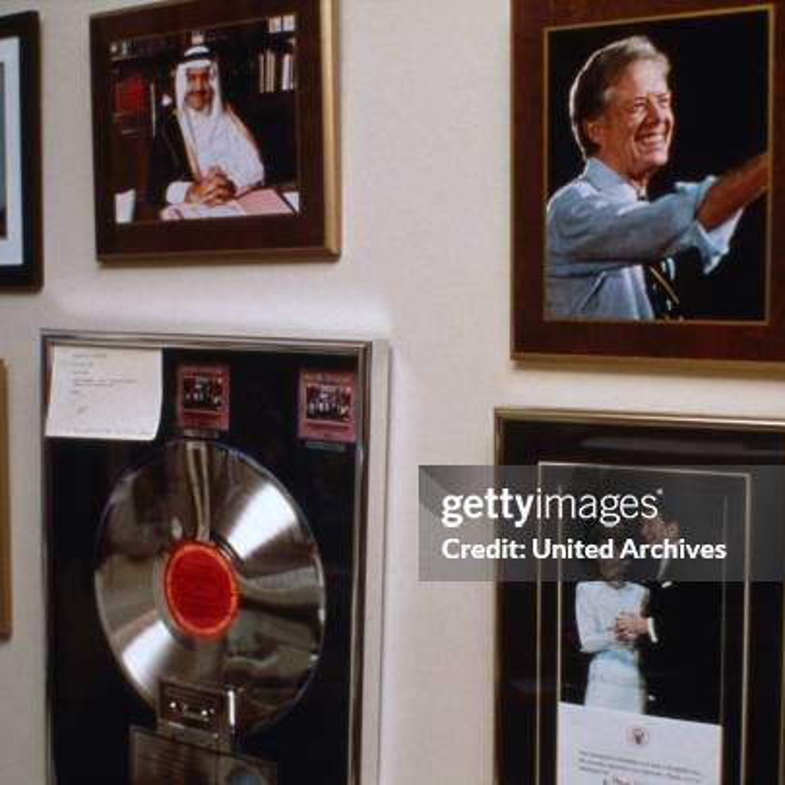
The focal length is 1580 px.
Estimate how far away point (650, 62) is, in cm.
141.0
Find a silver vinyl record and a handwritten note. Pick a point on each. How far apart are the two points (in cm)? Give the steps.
Silver vinyl record: at (210, 580), depth ≈ 160.7 cm
Handwritten note: at (105, 394), depth ≈ 166.2 cm
Offset in the image plane ≈ 22.1 cm
Depth offset = 166.2 - 160.7 = 5.5 cm
Distance = √(offset in the image plane² + depth offset²) = √(22.1² + 5.5²) = 22.8 cm
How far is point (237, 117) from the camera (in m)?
1.579
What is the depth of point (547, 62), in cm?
144.5
